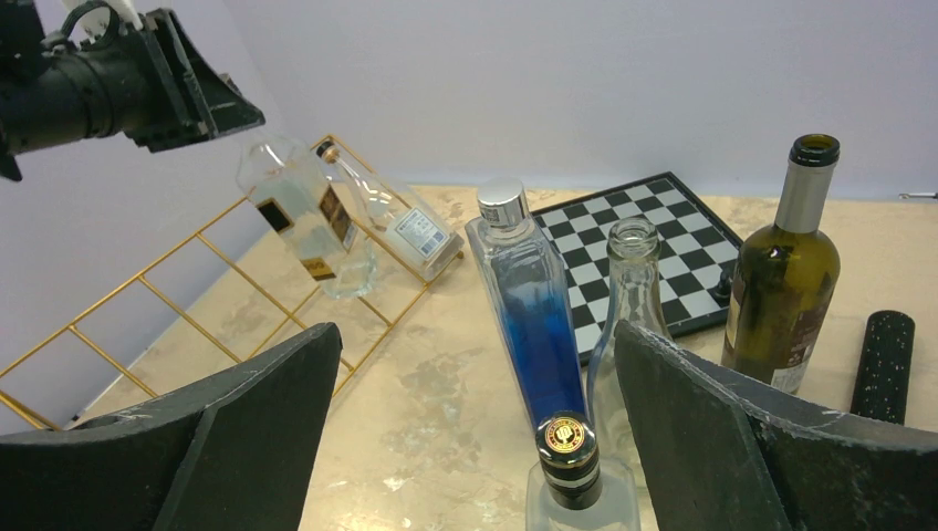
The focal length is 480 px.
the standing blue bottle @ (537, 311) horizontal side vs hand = Right.
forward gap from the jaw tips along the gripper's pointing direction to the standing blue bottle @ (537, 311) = 15.3 centimetres.
